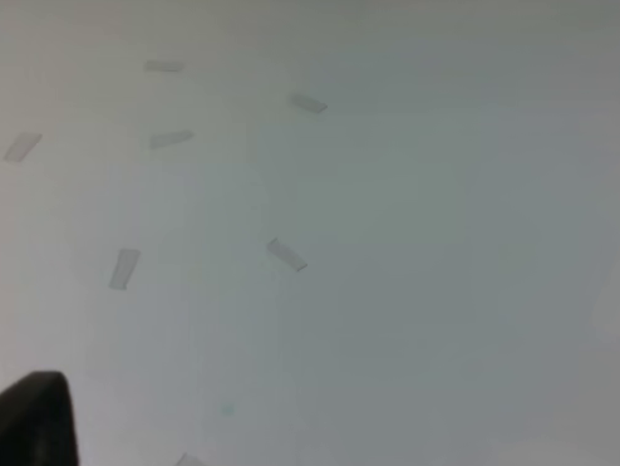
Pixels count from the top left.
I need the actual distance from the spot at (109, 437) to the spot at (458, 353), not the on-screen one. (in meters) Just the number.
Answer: 0.188
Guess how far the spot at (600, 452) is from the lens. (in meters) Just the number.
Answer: 0.371
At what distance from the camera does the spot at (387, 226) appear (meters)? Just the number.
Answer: 0.473
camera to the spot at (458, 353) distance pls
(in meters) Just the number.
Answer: 0.413
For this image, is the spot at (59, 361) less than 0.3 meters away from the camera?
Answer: no
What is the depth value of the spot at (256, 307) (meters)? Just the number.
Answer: 0.444
